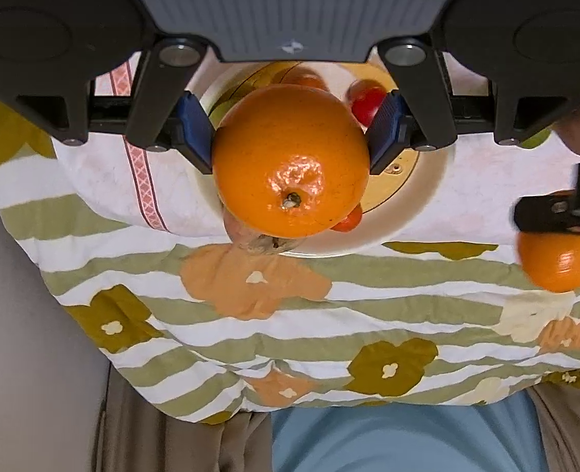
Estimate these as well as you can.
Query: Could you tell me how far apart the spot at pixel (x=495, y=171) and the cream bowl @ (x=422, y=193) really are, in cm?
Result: 8.4 centimetres
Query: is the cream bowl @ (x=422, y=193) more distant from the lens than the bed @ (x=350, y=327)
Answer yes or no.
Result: no
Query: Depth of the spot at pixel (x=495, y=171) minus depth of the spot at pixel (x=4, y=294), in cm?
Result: -43.2 centimetres
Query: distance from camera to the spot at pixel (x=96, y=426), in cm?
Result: 111.1 centimetres
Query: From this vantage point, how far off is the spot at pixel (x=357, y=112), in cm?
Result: 24.8 centimetres
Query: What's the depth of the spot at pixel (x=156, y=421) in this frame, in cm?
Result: 119.6 centimetres
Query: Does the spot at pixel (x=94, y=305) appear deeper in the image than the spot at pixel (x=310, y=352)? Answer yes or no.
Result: no
